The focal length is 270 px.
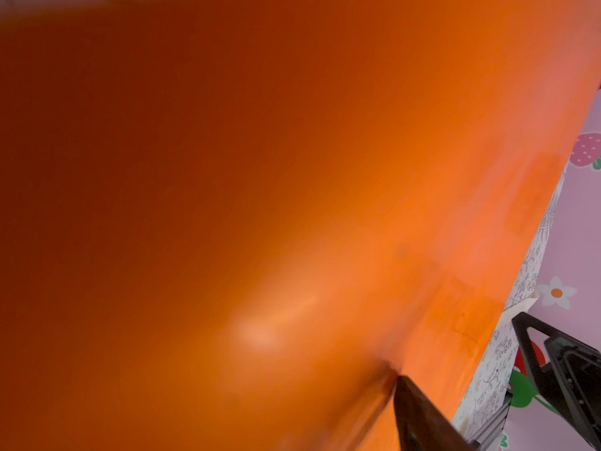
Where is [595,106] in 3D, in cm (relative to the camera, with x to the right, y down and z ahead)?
(60.7, -22.8, 56.1)

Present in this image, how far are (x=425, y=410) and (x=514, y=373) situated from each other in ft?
2.476

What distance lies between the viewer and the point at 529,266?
1.618 ft

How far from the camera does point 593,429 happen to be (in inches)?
8.16

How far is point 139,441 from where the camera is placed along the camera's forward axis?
0.322 ft

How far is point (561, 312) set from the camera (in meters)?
0.560

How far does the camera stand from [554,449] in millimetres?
544

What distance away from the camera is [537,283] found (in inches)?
23.40

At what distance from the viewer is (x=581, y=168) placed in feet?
1.848

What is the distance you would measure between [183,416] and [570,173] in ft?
2.642

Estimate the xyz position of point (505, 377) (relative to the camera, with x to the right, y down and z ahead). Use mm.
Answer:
(416, 289, 534)

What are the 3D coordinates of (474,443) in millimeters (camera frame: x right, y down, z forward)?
(313, 366, 469)

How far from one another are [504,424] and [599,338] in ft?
0.899

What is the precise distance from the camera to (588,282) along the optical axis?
0.534 meters

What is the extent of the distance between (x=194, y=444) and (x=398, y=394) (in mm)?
65

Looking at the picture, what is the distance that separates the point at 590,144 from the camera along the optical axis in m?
0.558

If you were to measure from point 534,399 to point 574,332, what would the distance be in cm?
16.3

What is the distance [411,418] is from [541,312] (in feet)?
2.372
